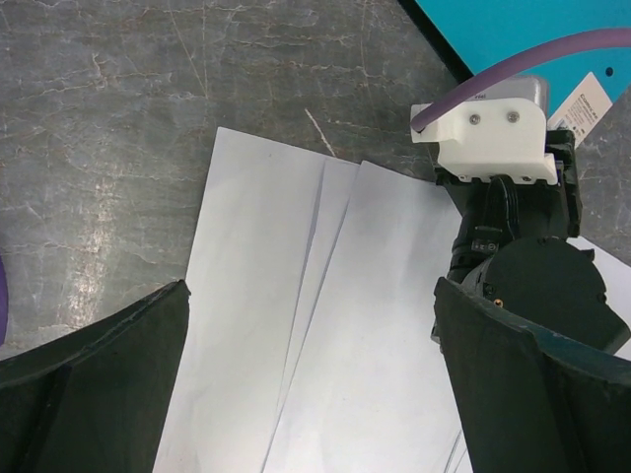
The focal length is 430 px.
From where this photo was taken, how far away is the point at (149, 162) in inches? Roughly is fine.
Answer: 12 inches
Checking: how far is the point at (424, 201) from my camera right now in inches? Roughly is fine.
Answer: 15 inches
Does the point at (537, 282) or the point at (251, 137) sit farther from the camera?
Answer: the point at (251, 137)
